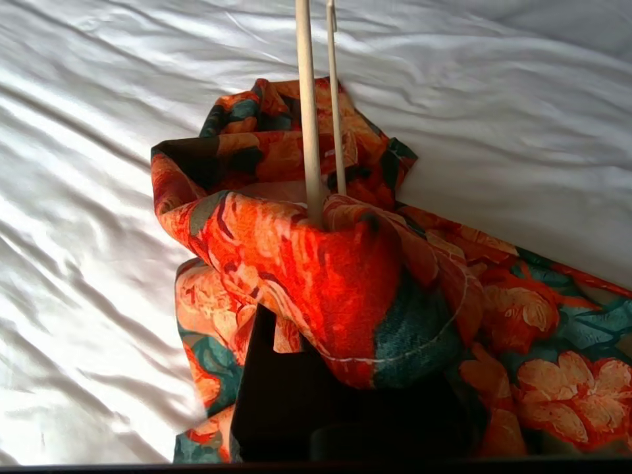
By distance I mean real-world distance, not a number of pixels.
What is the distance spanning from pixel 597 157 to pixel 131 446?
1.531 ft

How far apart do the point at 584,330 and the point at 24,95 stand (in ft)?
1.898

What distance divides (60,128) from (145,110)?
9.1cm

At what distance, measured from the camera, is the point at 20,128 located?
428 millimetres

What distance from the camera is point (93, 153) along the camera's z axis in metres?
0.414

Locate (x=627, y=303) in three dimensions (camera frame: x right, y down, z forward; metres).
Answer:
(0.214, 0.046, 0.312)

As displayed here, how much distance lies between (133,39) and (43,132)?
6.64 inches

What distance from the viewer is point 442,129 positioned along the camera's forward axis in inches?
17.18

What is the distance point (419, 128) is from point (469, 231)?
0.132m

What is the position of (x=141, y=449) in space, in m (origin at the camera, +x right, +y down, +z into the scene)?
(-0.121, 0.147, 0.283)

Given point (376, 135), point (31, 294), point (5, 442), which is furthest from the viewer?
point (376, 135)

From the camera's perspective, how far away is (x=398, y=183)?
0.394 meters

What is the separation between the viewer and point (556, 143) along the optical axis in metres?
0.427

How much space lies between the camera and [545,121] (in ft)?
1.448

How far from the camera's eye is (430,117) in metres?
0.445

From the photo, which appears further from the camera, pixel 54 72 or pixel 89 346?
pixel 54 72

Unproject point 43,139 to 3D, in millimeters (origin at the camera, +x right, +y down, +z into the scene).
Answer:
(-285, -102, 421)

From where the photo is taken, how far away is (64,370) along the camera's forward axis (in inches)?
12.16

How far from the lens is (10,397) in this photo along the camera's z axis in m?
0.298

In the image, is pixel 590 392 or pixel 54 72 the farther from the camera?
pixel 54 72

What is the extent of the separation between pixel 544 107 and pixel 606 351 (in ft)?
0.836

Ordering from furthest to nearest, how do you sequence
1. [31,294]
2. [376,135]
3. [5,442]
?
[376,135] → [31,294] → [5,442]
